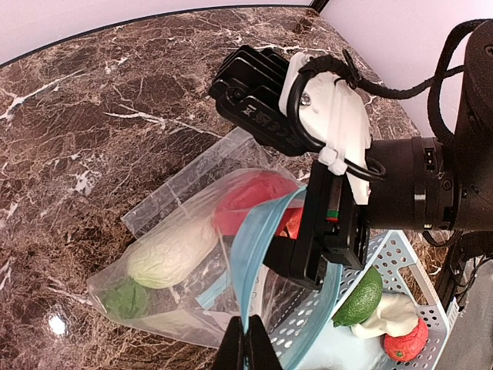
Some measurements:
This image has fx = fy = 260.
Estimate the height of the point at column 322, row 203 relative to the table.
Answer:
6.8 inches
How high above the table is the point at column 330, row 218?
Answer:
6.9 inches
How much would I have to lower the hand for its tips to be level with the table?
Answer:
7.0 inches
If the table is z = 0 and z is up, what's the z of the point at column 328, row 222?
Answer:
6.8 inches
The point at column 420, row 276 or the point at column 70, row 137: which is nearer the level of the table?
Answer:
The point at column 70, row 137
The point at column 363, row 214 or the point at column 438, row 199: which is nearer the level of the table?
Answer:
The point at column 363, row 214
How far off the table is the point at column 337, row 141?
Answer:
8.1 inches
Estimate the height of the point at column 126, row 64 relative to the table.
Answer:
0.0 inches
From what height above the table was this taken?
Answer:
10.9 inches
